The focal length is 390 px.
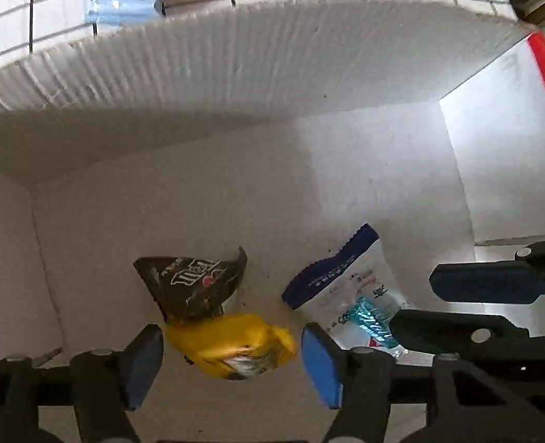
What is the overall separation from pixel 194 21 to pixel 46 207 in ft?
0.480

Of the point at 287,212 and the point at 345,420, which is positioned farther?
the point at 287,212

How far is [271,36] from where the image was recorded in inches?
5.34

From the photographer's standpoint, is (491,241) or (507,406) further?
(491,241)

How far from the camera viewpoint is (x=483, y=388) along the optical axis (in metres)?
0.077

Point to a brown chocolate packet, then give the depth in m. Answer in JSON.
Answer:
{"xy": [193, 284], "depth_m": 0.175}

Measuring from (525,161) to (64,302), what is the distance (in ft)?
0.879

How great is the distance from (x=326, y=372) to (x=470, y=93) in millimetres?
194

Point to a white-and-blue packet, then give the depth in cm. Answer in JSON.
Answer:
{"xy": [341, 288], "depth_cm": 20.6}

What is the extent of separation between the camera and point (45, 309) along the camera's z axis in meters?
0.180

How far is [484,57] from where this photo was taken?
0.578 ft

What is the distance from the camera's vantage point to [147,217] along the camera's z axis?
0.209m

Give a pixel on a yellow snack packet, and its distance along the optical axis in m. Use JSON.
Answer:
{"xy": [231, 349], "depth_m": 0.139}

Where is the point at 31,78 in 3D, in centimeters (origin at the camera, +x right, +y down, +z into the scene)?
(-8.2, -5.1, 11.0)

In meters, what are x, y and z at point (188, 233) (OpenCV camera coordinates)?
(-0.046, 0.006, 0.212)

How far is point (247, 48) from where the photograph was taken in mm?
140

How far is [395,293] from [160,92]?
0.525 ft

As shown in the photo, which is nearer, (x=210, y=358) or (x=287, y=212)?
(x=210, y=358)

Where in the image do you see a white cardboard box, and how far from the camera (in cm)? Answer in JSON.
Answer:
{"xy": [237, 65], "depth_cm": 14.9}

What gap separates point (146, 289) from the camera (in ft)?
0.673

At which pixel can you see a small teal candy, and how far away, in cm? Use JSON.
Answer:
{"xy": [371, 318], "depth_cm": 20.3}

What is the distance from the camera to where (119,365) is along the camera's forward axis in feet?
0.300
